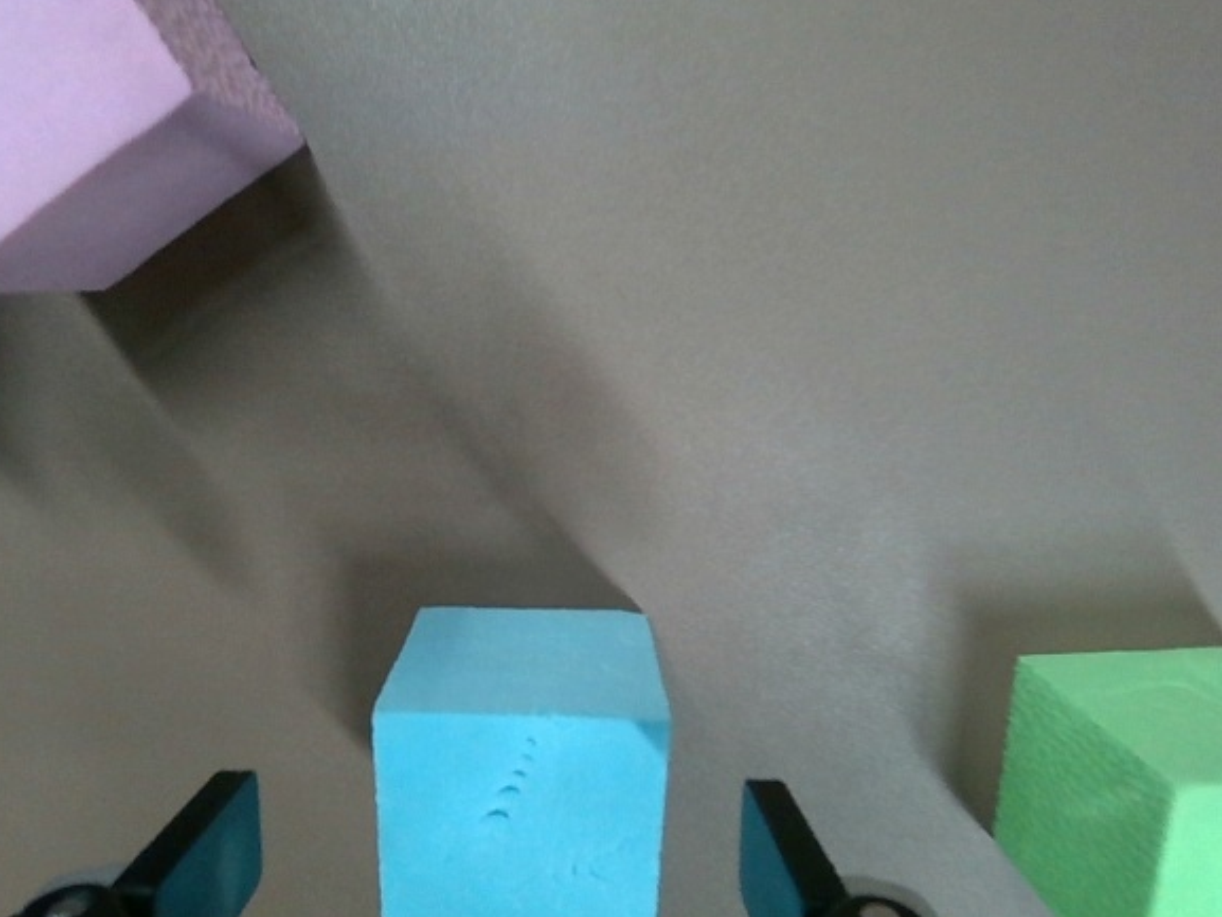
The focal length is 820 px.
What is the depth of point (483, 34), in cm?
18.6
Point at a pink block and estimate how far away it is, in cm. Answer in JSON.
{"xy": [54, 132], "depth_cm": 13.7}
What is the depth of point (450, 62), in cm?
18.7
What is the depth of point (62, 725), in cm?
23.5
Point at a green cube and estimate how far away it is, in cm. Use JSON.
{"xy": [1112, 761], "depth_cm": 18.7}
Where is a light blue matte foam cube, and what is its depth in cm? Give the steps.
Position in the image: (519, 723)
Opposite edges: (377, 776), (667, 781)
Span in pixels = sqrt((667 - 377)^2 + (781 - 776)^2) = 290 px
Physical span: about 6.0 cm
Depth = focal length * physical span / span in pixels = 820 * 6.0 / 290 = 17.0 cm
